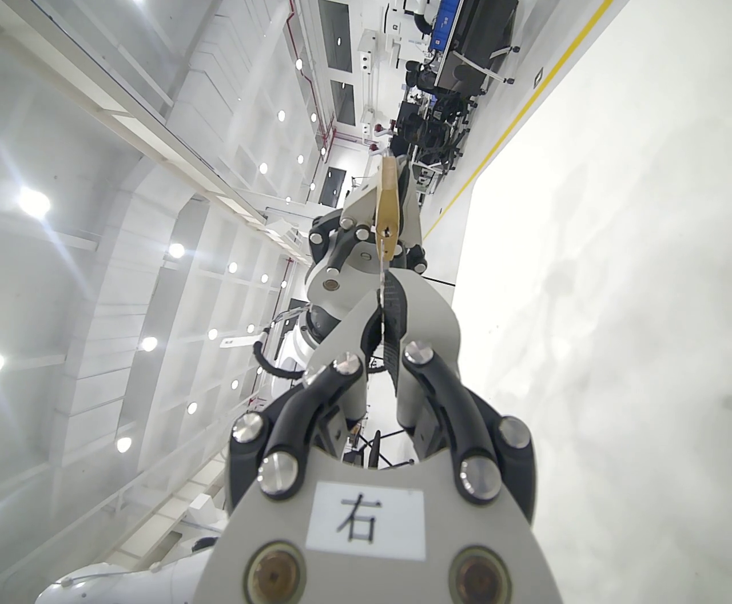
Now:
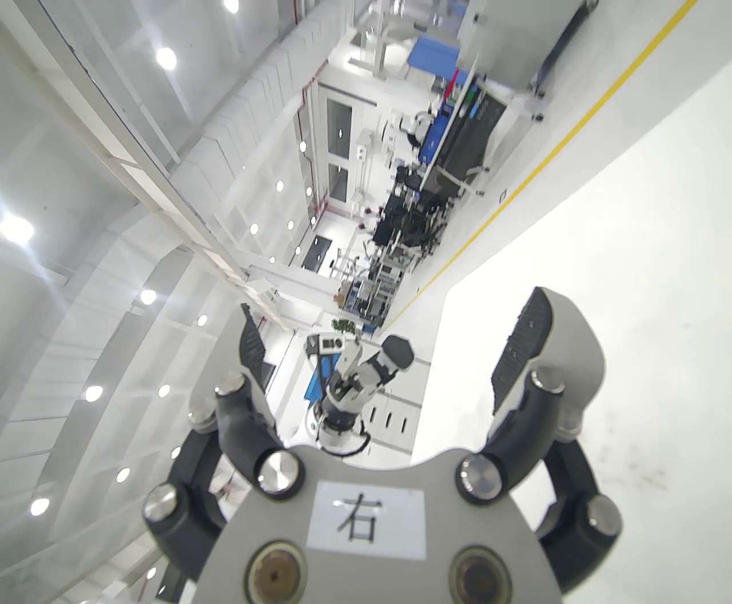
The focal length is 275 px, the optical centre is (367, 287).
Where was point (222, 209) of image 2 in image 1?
[227, 150]
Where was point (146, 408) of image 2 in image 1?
[200, 350]
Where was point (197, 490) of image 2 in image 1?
on the gripper
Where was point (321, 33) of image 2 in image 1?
out of view
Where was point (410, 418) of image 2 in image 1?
hidden
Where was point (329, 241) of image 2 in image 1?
[343, 172]
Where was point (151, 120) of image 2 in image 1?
[131, 60]
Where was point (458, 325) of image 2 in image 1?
[498, 213]
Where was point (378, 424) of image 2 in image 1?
hidden
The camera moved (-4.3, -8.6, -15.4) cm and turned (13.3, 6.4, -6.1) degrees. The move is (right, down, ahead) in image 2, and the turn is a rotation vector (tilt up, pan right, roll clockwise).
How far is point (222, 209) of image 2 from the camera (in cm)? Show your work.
Same point in image 1: (227, 150)
Lens distortion: small
Corrected for the turn = (227, 150) rotated by (-13.3, -6.4, 6.1) degrees = (213, 202)
Disparity in x = 213 - 222 = -9 px, too small to triangulate
Depth by eye ≈ 420.4 cm
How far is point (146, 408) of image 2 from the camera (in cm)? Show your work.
Same point in image 1: (200, 350)
Lens distortion: too large to triangulate
Depth by eye ≈ 395.5 cm
